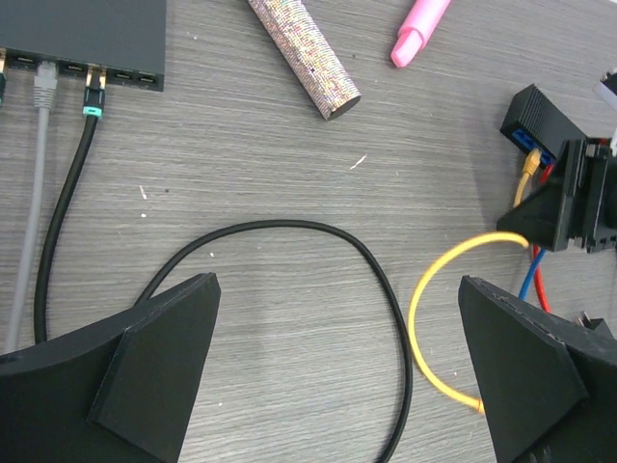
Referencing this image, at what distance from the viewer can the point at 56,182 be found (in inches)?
11.81

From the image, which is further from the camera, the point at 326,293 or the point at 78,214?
the point at 326,293

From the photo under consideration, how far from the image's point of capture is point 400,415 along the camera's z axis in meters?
0.342

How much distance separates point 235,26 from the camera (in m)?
0.378

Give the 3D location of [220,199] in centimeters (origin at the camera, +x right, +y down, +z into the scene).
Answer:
(-6.9, -2.6, 33.6)

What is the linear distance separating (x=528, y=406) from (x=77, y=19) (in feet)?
1.171

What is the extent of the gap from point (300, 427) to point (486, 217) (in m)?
0.280

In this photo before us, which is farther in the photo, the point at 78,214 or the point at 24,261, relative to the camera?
the point at 78,214

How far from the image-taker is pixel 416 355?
13.93 inches

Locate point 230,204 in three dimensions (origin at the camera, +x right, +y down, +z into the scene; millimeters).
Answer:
(-61, -22, 338)

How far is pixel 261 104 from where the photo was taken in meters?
0.369

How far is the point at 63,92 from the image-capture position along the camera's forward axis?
315 millimetres

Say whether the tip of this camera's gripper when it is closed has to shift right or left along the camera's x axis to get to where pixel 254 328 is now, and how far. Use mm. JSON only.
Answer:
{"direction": "left", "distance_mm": 50}

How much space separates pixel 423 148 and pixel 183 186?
240mm

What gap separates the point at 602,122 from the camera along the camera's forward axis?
1.805 feet

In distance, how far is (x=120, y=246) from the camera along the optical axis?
0.304 meters

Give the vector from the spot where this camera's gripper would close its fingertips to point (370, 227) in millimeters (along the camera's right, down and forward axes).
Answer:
(47, -23, 229)

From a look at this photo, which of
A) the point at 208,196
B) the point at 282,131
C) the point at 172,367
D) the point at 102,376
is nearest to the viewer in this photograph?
the point at 102,376

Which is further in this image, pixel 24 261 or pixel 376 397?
pixel 376 397

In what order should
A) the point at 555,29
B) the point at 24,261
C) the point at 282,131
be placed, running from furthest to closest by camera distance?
the point at 555,29
the point at 282,131
the point at 24,261

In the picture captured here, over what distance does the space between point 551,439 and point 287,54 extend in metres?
0.356

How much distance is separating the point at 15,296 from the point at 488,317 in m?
0.266

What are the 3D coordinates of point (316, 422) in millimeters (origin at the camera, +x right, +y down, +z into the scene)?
(7, 147, 319)

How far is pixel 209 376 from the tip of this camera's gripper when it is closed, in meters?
0.192

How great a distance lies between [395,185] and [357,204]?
0.159ft

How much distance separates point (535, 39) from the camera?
538 mm

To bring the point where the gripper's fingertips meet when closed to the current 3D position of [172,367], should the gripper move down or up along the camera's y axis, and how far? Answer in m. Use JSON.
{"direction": "down", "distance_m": 0.017}
